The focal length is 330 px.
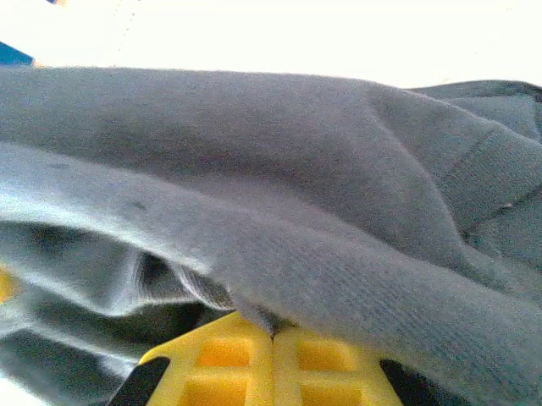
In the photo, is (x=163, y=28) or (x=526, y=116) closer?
(x=526, y=116)

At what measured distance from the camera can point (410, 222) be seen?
0.288ft

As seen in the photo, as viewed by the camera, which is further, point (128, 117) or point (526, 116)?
point (526, 116)

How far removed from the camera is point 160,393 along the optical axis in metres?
0.054

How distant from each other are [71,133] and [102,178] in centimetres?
2.0

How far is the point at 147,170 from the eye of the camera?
0.076 m

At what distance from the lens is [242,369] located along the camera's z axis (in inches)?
2.40

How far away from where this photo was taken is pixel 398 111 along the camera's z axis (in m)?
0.107

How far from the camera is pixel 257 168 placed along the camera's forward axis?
82mm

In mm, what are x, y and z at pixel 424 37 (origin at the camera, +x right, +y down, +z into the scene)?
(124, -132, 263)

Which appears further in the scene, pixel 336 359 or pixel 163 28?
pixel 163 28

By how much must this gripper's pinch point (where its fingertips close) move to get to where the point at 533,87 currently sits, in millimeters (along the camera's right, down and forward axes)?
(154, -102, 100)

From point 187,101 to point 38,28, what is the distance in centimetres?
69.9

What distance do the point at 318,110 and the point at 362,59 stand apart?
24.2cm

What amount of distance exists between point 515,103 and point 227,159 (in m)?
0.196

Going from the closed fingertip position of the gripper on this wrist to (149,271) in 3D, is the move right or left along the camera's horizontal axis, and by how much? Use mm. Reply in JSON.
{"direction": "left", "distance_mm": 30}

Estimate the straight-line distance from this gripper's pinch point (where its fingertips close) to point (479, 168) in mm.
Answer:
86

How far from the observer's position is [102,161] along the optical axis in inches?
2.90

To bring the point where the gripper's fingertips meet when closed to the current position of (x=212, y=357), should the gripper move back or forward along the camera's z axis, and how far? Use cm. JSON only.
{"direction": "back", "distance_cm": 2.1}

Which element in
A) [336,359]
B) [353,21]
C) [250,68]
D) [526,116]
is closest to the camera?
[336,359]

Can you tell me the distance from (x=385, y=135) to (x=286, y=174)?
0.032 meters

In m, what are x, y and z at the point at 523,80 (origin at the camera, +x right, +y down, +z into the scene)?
(0.162, -0.078, 0.210)

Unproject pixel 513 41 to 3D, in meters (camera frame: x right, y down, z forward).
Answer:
(0.164, -0.109, 0.221)

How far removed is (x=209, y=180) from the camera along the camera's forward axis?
3.04 inches

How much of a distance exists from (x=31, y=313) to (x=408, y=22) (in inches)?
12.43

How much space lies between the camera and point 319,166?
0.277 feet

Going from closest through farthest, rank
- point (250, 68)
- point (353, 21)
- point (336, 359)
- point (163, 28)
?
point (336, 359) → point (353, 21) → point (250, 68) → point (163, 28)
